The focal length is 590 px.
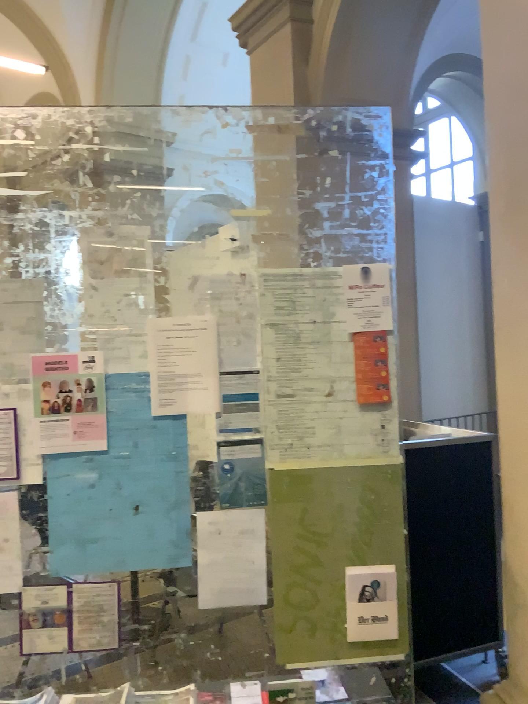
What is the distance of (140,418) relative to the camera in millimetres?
1792

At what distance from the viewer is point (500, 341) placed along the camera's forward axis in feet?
7.55

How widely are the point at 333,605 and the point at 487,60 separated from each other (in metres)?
2.07

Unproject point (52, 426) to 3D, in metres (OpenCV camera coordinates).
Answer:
(-0.63, 0.24, 1.74)

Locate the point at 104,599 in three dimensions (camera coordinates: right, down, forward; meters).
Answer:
(-0.48, 0.77, 1.77)

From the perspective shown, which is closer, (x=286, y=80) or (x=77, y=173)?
(x=77, y=173)

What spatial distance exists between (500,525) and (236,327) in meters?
1.38

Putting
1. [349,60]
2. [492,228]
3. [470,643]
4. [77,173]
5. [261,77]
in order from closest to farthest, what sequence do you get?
1. [77,173]
2. [492,228]
3. [470,643]
4. [349,60]
5. [261,77]

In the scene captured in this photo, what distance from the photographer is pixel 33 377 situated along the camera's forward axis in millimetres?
1742

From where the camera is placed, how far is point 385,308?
1.84 meters

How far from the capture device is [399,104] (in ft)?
13.8

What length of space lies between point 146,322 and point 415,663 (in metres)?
2.07

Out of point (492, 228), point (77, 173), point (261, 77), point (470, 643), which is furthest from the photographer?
point (261, 77)

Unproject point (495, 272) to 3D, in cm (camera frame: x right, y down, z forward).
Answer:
(91, -28, 229)

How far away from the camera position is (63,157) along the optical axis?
1764 mm

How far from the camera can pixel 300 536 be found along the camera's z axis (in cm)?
183

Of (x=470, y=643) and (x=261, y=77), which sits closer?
(x=470, y=643)

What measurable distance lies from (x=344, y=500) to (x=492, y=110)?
1569mm

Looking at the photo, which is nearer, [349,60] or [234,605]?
[234,605]

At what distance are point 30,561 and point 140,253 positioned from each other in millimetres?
985

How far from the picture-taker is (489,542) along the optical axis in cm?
284

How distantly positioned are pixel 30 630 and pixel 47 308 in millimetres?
961

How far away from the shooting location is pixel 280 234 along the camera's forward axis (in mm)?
1822
